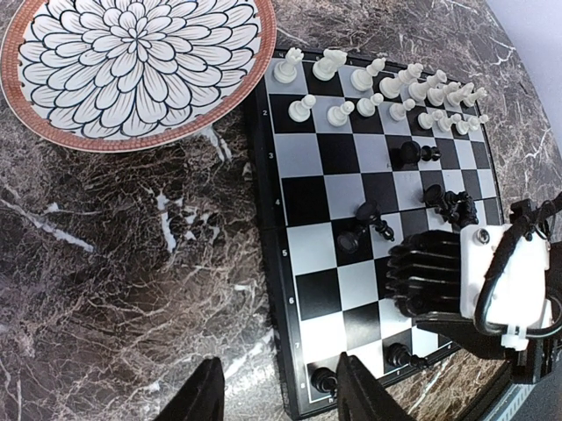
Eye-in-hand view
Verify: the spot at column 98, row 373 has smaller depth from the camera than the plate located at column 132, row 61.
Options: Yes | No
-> Yes
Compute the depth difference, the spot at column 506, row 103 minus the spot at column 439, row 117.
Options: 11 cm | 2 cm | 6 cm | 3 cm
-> 11 cm
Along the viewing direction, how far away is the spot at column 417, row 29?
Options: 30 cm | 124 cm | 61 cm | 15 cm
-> 30 cm
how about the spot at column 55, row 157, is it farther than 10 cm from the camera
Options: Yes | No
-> Yes
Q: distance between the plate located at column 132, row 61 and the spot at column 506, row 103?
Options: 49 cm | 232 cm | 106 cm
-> 49 cm
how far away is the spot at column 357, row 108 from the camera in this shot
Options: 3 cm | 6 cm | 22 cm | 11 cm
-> 22 cm
